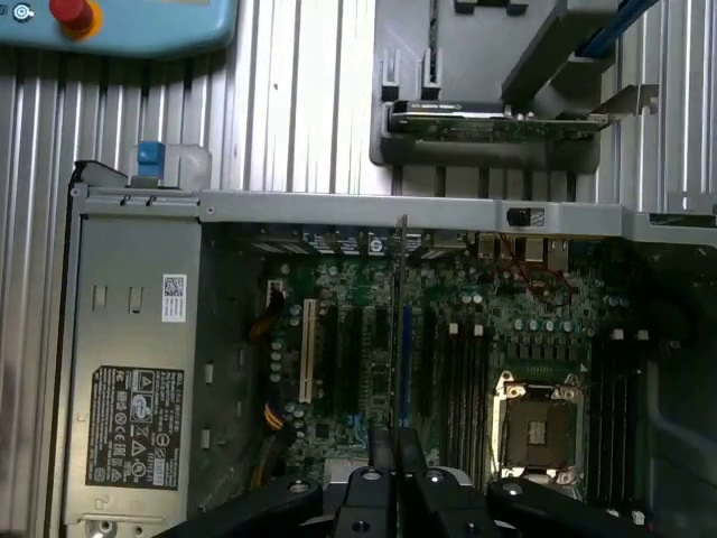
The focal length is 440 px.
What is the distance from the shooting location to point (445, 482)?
104mm

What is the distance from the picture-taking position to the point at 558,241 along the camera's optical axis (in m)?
0.35

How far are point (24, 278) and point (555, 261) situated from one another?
0.47 meters

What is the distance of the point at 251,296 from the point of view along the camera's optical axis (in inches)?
13.72

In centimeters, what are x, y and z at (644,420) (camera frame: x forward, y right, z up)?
(37.0, 24.4, -12.5)

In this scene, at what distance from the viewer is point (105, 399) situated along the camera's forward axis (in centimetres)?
23.4

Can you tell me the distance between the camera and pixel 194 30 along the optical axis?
37.4 centimetres

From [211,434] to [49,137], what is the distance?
333 mm

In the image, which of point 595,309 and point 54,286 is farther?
point 54,286

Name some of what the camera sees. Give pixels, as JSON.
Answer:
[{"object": "ram", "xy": [400, 326]}]

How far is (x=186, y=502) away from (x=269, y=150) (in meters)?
0.29

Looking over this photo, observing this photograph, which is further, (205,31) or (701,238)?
(205,31)

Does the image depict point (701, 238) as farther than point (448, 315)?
No

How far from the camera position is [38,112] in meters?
0.41

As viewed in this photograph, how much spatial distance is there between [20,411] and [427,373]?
0.37m

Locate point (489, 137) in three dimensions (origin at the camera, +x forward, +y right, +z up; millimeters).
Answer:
(366, 110, 114)

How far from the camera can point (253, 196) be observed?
233mm

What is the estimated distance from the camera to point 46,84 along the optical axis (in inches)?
16.20
